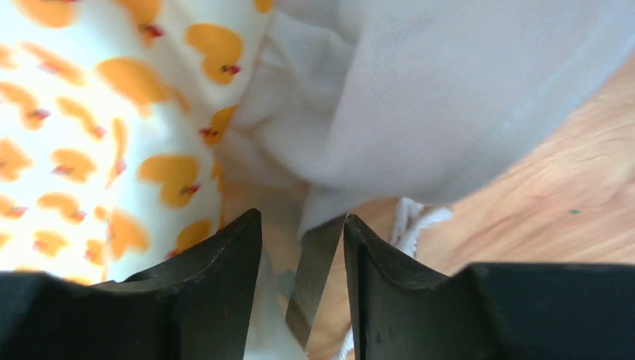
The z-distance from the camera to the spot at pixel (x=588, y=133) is 18 cm.
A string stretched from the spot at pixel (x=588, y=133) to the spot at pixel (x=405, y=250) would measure 13 cm.
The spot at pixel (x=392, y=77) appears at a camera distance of 13 cm.
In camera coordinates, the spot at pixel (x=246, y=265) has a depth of 12 cm.
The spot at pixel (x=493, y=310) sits 3 cm from the camera.
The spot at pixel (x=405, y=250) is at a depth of 24 cm.
